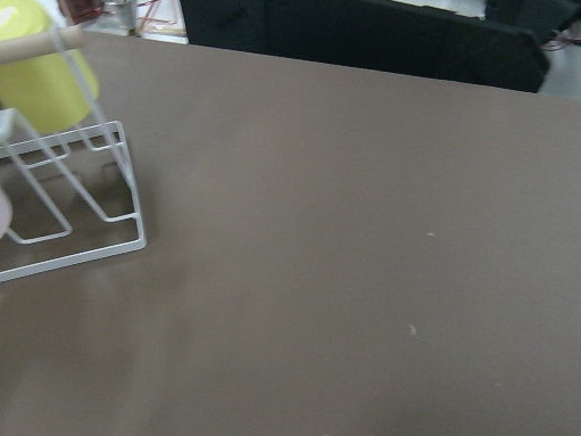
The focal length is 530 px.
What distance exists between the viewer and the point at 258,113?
51.1 centimetres

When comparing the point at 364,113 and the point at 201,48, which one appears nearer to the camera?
the point at 364,113

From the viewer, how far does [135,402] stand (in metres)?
0.380

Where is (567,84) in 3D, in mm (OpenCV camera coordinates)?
(344, -165, 675)

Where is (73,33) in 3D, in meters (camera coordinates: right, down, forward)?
(-0.138, -0.118, 0.331)

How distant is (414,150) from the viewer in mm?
493

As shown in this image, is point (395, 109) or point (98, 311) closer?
point (98, 311)

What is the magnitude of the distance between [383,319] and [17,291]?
0.964 feet

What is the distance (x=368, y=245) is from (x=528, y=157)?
0.574 ft

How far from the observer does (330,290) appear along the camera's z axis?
1.396 feet

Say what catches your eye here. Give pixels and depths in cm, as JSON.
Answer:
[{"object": "cup rack", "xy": [140, 244], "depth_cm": 43.4}]

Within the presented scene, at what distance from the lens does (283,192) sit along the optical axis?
468 millimetres

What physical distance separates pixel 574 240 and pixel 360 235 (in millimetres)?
177

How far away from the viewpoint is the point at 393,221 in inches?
18.01

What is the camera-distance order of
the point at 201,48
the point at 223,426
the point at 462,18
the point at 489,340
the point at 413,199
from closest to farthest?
1. the point at 223,426
2. the point at 489,340
3. the point at 413,199
4. the point at 462,18
5. the point at 201,48

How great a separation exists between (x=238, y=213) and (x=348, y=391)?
171 millimetres

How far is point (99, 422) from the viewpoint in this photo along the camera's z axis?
1.220 feet

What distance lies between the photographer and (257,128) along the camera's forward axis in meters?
0.502
